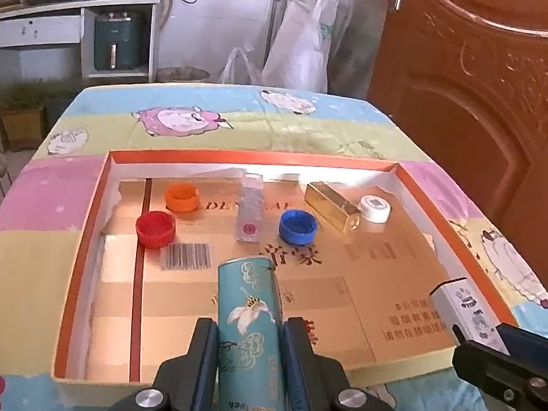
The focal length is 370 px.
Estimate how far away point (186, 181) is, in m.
0.342
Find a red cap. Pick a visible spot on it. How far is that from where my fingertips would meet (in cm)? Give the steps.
Where the fingertips would meet: pixel (252, 329), depth ~ 13.1 cm
Red cap: pixel (155, 225), depth ~ 26.9 cm
Ahead = object depth - fingertip depth = 26.9 - 13.1 = 13.8 cm
Right of the fingertips ~ -7.4 cm
Down from the fingertips ~ -4.2 cm
Straight-line distance = sqrt(ahead**2 + right**2 + down**2) = sqrt(13.8**2 + (-7.4)**2 + (-4.2)**2) = 16.2 cm
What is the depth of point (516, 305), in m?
0.272
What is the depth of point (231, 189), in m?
0.341
